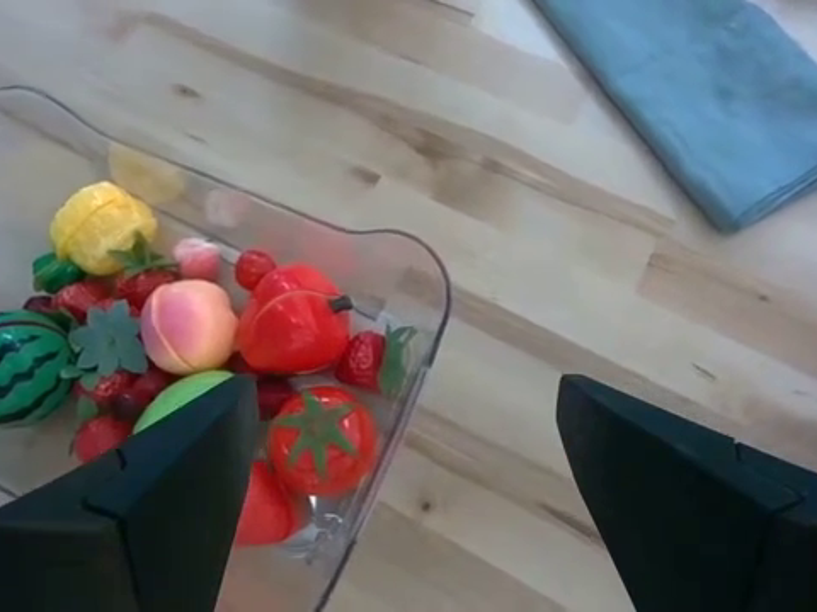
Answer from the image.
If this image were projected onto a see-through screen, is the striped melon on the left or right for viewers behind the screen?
Right.

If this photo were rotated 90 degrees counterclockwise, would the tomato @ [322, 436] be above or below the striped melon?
Above.

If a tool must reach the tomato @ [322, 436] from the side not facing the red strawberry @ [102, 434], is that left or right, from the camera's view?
Right.

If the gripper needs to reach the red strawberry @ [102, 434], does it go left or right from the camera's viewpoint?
Left.

